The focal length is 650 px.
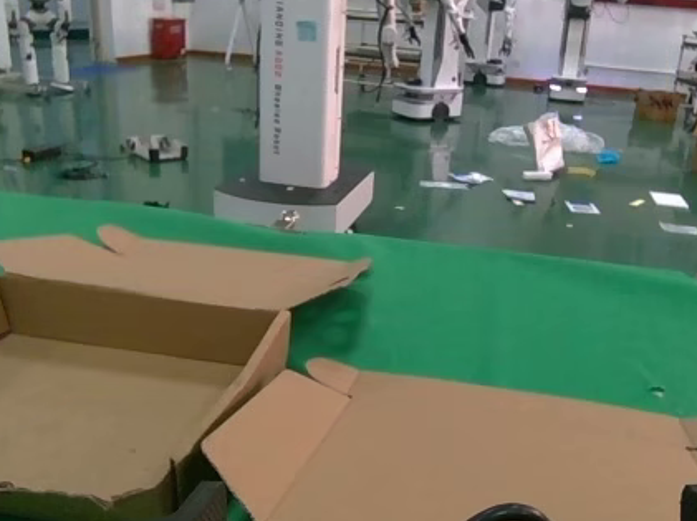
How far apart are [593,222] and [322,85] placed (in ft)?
5.399

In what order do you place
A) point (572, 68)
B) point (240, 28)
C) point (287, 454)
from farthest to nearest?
1. point (240, 28)
2. point (572, 68)
3. point (287, 454)

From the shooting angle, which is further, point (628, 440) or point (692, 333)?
point (692, 333)

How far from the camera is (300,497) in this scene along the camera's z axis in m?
0.329

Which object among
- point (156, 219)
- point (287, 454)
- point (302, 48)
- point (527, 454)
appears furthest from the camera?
point (302, 48)

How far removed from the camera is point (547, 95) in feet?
21.120

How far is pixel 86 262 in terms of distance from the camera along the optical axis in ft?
2.052

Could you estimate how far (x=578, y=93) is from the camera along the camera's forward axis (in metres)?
6.184

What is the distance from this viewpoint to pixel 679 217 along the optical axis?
340.7 centimetres

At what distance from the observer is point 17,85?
5.547 m

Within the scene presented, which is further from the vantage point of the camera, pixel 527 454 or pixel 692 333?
pixel 692 333

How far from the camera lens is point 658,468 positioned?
0.399 meters

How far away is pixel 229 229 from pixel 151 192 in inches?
112.49

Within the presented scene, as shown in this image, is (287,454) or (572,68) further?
(572,68)

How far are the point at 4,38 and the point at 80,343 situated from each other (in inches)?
229.26

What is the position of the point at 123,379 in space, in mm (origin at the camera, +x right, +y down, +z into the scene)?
(-166, 88, 502)

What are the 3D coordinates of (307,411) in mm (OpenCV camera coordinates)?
(-25, 95, 418)

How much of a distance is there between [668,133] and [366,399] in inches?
229.18

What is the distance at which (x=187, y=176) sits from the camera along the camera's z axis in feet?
12.435

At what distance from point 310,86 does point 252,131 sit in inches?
94.07

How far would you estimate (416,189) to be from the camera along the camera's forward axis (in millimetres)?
3660

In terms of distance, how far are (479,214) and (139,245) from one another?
2.747 metres

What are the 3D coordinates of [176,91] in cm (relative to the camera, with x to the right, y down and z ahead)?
(-157.0, -155.3, 602.5)
